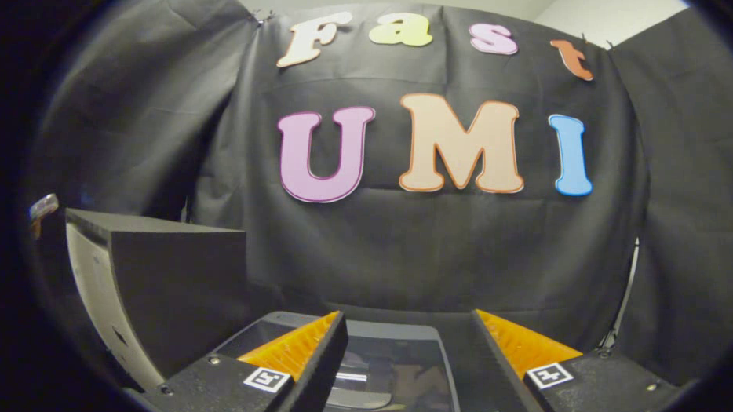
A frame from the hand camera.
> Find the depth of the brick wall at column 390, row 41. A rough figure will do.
Not in view.
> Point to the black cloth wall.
column 454, row 256
